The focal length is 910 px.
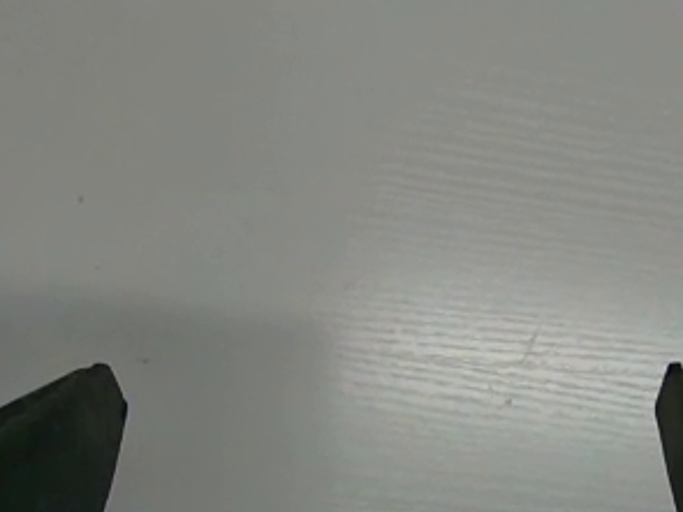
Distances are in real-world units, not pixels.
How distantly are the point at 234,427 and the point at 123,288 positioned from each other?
0.178ft

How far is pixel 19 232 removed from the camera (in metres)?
0.277

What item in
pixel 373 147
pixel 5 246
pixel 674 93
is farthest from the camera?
pixel 674 93

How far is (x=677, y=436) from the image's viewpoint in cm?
13.7

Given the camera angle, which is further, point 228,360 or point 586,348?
point 586,348

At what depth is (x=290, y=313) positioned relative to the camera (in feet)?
0.948

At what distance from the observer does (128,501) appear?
0.908ft

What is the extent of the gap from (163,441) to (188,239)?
62mm

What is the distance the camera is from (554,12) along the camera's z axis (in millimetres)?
312

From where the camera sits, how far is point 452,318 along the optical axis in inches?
11.72

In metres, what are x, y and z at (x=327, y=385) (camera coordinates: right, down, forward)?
(-0.004, 0.041, 0.289)

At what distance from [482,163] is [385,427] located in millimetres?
93

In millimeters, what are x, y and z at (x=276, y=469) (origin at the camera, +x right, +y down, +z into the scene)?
(-20, 67, 285)

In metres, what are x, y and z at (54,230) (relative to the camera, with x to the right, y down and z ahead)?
(-0.085, -0.007, 0.279)

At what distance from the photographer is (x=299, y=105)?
0.966ft

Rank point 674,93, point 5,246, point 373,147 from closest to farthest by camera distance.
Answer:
point 5,246
point 373,147
point 674,93

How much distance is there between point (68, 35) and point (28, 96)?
0.072 feet

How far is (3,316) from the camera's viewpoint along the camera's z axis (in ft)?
0.902

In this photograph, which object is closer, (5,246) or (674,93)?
(5,246)

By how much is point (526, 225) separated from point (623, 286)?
4.1 cm

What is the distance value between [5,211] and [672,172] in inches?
8.68

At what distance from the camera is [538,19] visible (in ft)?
1.018
